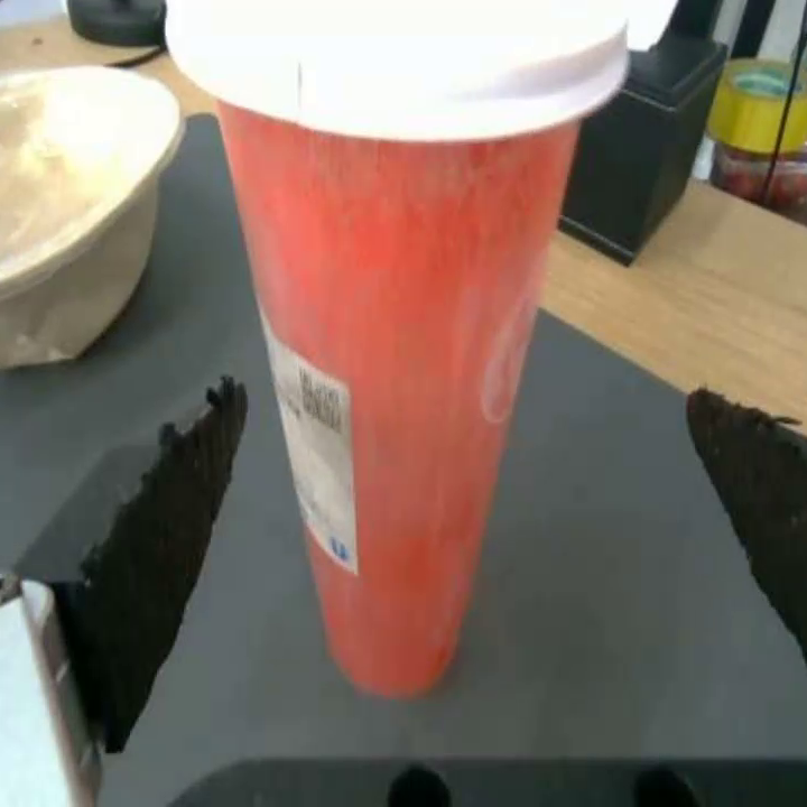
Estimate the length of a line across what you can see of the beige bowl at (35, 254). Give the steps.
Real size ≈ 16.8 cm
Edge pixels: (35, 70), (35, 363)
Size in pixels = 363 - 70 = 293 px
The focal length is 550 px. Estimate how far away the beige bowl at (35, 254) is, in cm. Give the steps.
Depth = focal length * real size / size in pixels = 550 * 16.8 / 293 = 31.5 cm
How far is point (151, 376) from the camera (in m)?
0.299
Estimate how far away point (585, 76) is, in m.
0.086
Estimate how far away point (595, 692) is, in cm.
21.5
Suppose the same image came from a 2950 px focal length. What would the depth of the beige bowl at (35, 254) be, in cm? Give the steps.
Depth = focal length * real size / size in pixels = 2950 * 16.8 / 293 = 169.1 cm
